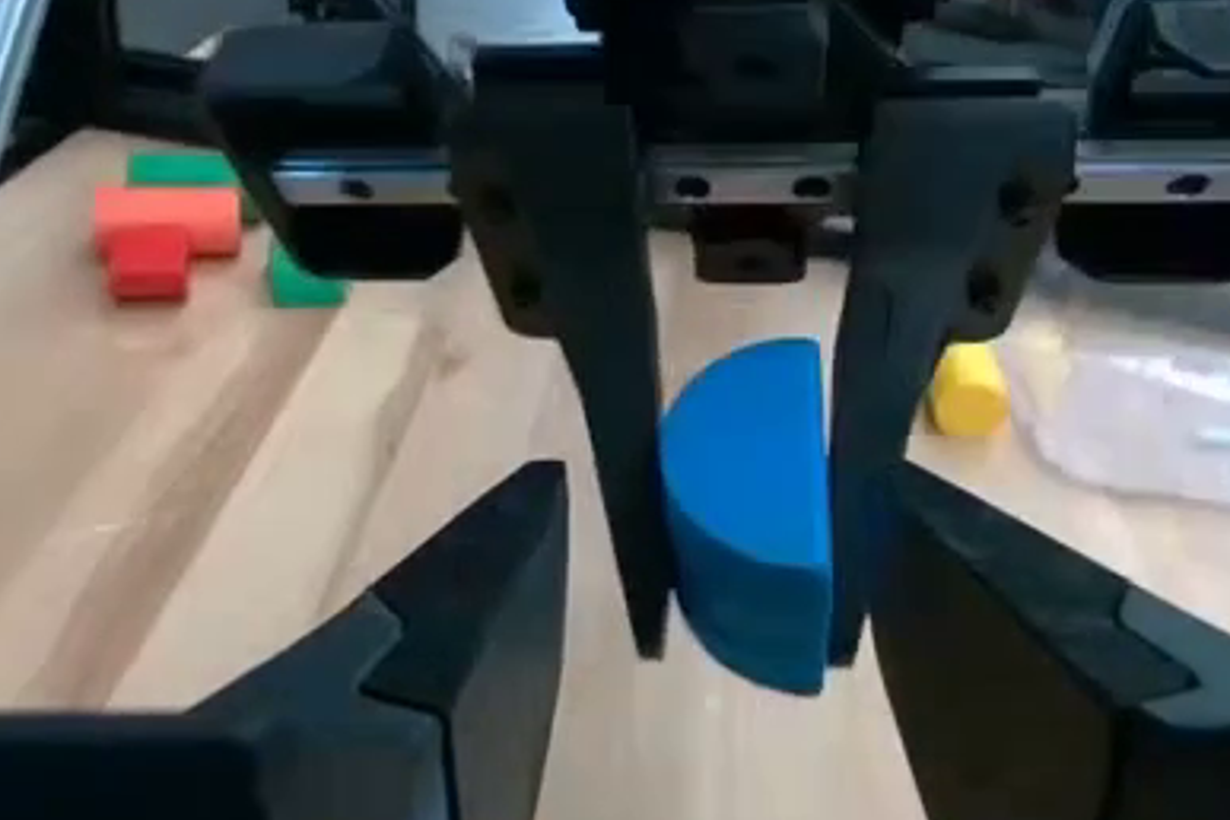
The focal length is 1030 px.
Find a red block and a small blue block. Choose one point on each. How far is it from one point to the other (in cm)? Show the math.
Red block: at (147, 246), depth ≈ 42.9 cm
Small blue block: at (742, 427), depth ≈ 14.4 cm
Gap in the image plane ≈ 21.7 cm
Depth gap = 42.9 − 14.4 = 28.5 cm
Distance = √(gap in the image plane² + depth gap²) = √(21.7² + 28.5²) = 35.8 cm
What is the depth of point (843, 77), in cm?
16.9
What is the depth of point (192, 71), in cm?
58.0
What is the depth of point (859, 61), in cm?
16.8
